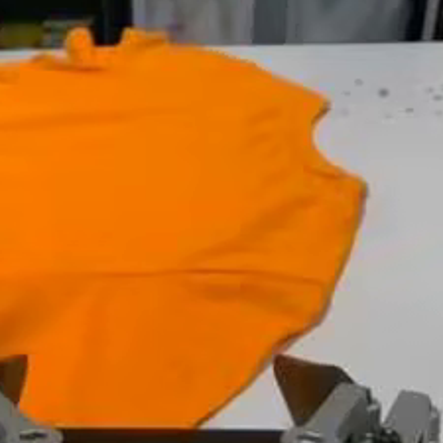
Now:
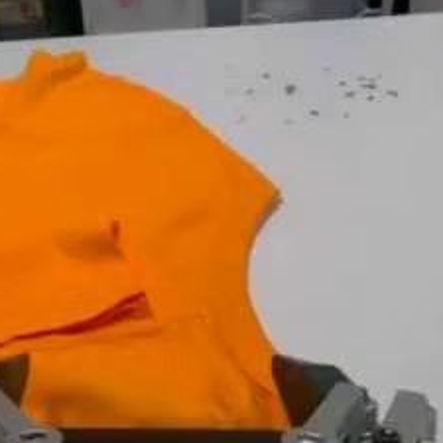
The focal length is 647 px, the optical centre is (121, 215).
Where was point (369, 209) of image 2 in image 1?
out of view
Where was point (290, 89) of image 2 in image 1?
[381, 94]
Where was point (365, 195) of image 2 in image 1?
out of view
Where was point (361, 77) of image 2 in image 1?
out of view
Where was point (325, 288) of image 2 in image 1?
out of view
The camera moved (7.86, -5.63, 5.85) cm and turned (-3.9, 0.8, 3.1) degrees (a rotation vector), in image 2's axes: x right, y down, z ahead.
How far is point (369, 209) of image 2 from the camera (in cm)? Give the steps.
Same point in image 1: out of view, so can't triangulate
Estimated depth ≈ 33.6 cm
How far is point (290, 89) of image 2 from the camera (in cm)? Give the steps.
Same point in image 1: (381, 94)
Lens distortion: small
Without the rotation = (381, 94) rotated by (3.9, -0.8, -3.1) degrees = (366, 35)
Disparity in x = 366 - 290 = 76 px
Pixels from centre = 366 - 121 = 245 px
Depth = (focal length * move right - pixels from centre * move ahead) / disparity = (647 * 7.86 - 245 * 5.85) / 76 = (5085.42 - 1433.25) / 76 = 3652.17 / 76 = 48.1 cm
